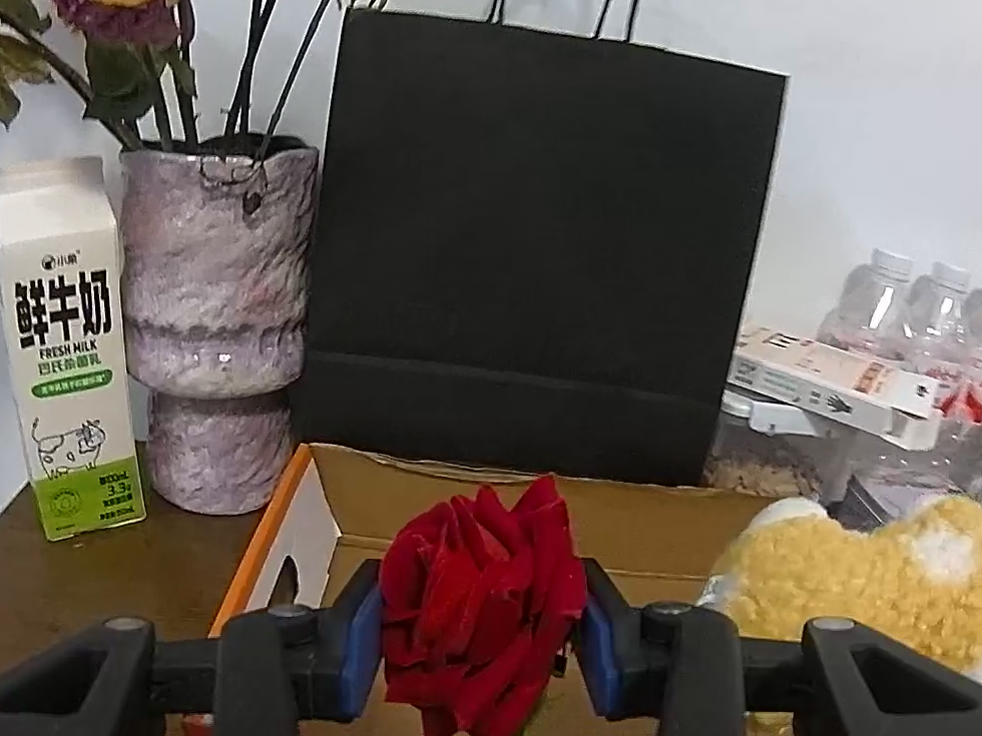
**To drag a cursor across this photo from the yellow-and-white plush toy to the red fabric rose @ (482,586), which way would you move the mouse, right or left?**
left

**With only leftward moves allowed in the camera's view, which of the red fabric rose @ (482,586) or the yellow-and-white plush toy should be moved to close the gap between them?**
the yellow-and-white plush toy

**Someone sharing the camera's viewpoint is told to glance toward the milk carton @ (53,211). With 12 o'clock straight ahead, should they glance nearer 3 o'clock or 9 o'clock?**
9 o'clock

